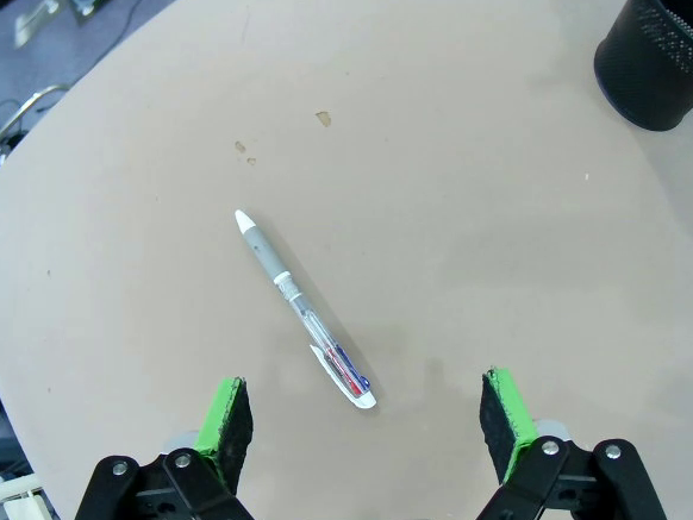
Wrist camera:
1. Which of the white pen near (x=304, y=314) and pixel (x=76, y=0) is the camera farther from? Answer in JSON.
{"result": "pixel (x=76, y=0)"}
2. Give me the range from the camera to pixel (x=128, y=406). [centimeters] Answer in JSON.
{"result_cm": 26.1}
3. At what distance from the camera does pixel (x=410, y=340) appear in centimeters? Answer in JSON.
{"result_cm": 24.0}
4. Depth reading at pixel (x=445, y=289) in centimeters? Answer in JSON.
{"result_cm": 24.0}
